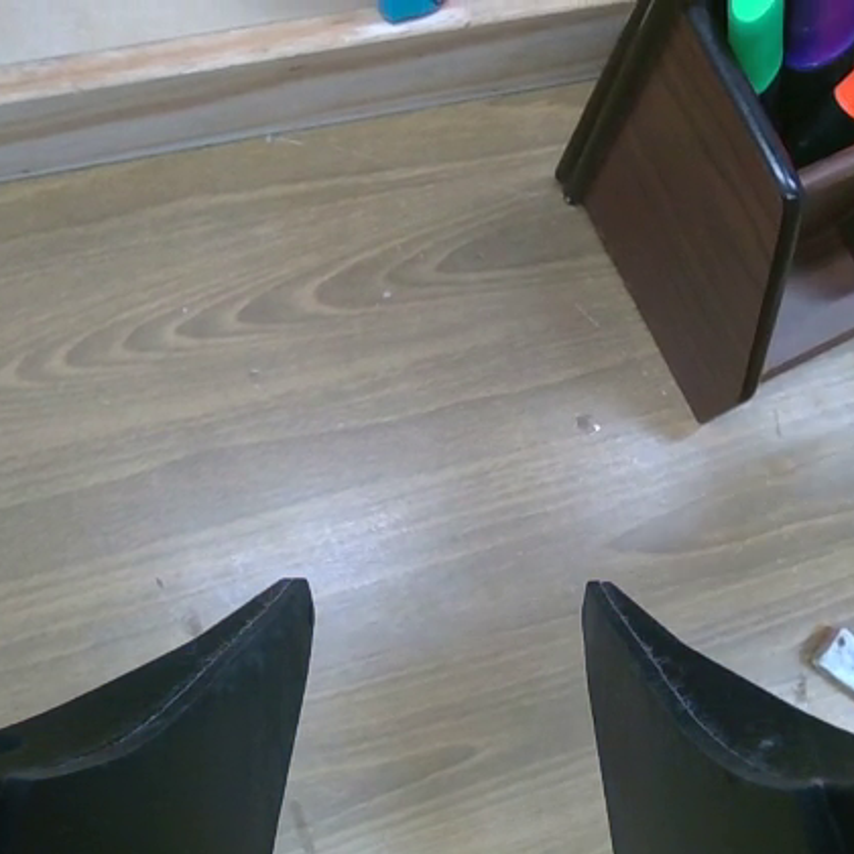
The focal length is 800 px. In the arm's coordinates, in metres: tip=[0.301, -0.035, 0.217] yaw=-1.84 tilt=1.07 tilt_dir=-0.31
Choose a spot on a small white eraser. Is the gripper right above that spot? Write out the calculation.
Small white eraser: pixel (846, 659)
Going straight down, the gripper lands at: (425, 628)
Offset right in the image ≈ 0.184 m
Offset up in the image ≈ -0.014 m
Image right, in the arm's axes = (cos(yaw), sin(yaw)) = (cos(-1.84), sin(-1.84)) = (-0.266, -0.964)
Image up, in the arm's axes = (-sin(yaw), cos(yaw)) = (0.964, -0.266)
Move = offset right × image right + offset up × image up = 0.184 × (-0.266, -0.964) + (-0.014) × (0.964, -0.266) = (-0.062, -0.174) m
Goal = tip + move = (0.301, -0.035) + (-0.062, -0.174) = (0.239, -0.209) m
Length of the move = √((-0.062)² + (-0.174)²) = 0.185 m
Lined up (within 0.02 m)? 0.185 ≥ 0.02, so no
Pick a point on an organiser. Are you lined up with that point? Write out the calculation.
Organiser: pixel (755, 263)
Going straight down, the gripper lands at: (425, 628)
Offset right in the image ≈ 0.108 m
Offset up in the image ≈ 0.119 m
Image right, in the arm's axes = (cos(yaw), sin(yaw)) = (cos(-1.84), sin(-1.84)) = (-0.266, -0.964)
Image up, in the arm's axes = (-sin(yaw), cos(yaw)) = (0.964, -0.266)
Move = offset right × image right + offset up × image up = 0.108 × (-0.266, -0.964) + 0.119 × (0.964, -0.266) = (0.086, -0.136) m
Goal = tip + move = (0.301, -0.035) + (0.086, -0.136) = (0.387, -0.171) m
Length of the move = √(0.086² + (-0.136)²) = 0.161 m
Lined up (within 0.02 m)? 0.161 ≥ 0.02, so no
